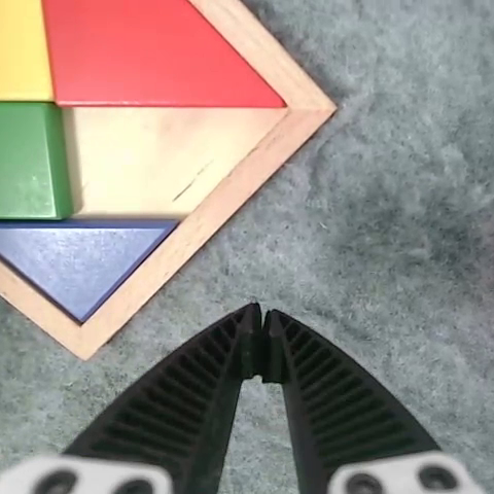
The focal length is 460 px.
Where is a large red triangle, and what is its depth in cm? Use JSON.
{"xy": [119, 51], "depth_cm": 13.4}
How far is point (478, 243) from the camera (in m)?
0.16
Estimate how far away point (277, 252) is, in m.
0.16
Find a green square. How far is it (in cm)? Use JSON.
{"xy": [12, 146], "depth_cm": 14.0}
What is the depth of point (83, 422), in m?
0.18
